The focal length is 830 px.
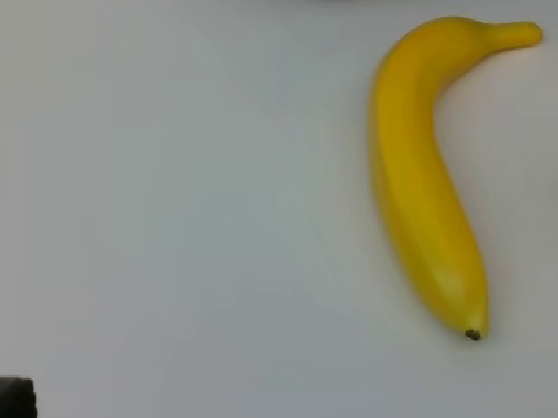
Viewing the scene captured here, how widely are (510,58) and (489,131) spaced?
54 millimetres

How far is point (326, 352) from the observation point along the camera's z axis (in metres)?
0.387

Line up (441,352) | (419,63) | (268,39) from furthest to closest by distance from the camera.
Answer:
(268,39)
(419,63)
(441,352)

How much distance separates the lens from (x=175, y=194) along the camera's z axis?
17.62 inches

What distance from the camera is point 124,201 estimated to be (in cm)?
44.9

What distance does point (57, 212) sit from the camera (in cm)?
45.0

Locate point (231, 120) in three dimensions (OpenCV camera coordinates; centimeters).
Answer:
(-2.7, -5.0, 47.2)

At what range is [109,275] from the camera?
1.390 feet

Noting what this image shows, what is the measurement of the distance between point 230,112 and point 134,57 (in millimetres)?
79

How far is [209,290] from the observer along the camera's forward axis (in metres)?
0.412

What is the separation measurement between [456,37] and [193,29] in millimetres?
163

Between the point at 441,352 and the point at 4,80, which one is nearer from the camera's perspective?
the point at 441,352

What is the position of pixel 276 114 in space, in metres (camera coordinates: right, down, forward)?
(-0.001, -0.053, 0.470)

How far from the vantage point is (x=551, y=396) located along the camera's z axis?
0.363 metres

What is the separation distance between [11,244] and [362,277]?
18.5cm

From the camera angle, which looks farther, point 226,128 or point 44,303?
point 226,128

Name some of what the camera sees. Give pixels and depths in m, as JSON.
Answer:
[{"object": "banana", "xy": [426, 180], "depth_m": 0.398}]

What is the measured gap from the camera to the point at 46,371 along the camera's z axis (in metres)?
0.398
